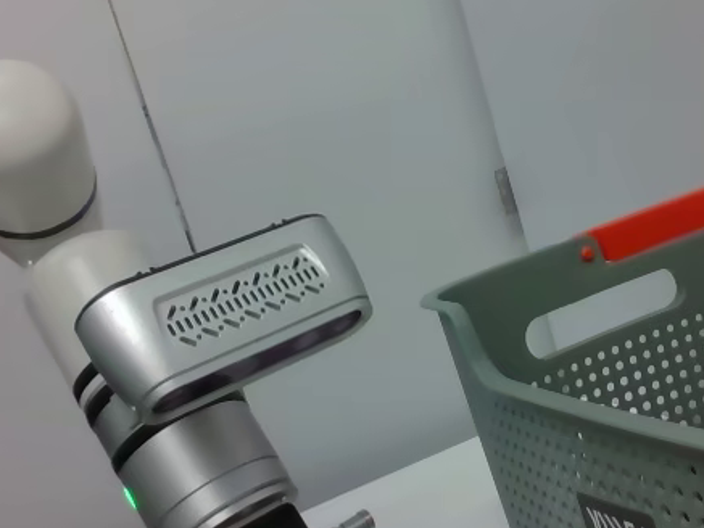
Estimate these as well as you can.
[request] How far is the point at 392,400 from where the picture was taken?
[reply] 93.2 centimetres
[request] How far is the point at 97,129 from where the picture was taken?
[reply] 87.4 centimetres
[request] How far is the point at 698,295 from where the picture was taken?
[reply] 60.9 centimetres
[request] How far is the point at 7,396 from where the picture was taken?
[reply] 86.8 centimetres
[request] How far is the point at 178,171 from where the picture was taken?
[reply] 88.8 centimetres
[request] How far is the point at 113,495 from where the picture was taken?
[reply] 88.7 centimetres
